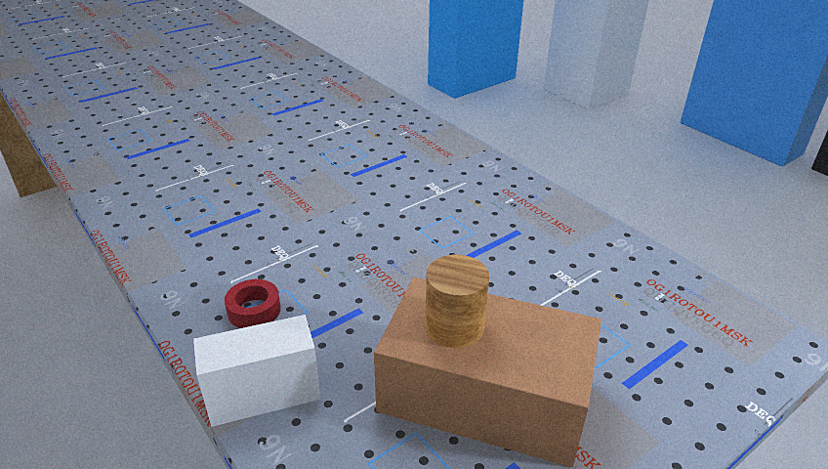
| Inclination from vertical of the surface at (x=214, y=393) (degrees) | 0 |
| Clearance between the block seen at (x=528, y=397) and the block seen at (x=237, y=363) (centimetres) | 5.0 |
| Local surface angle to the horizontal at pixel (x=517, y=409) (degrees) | 90 |
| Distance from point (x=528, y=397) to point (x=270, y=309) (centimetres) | 27.0 |
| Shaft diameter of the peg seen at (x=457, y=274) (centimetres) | 4.8 |
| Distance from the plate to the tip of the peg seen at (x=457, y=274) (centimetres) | 5.5 |
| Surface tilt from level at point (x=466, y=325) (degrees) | 90 |
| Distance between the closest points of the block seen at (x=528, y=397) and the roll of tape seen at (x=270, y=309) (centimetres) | 13.3 |
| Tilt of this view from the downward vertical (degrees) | 53 |
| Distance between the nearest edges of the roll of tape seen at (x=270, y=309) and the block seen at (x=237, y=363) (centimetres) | 6.2 |
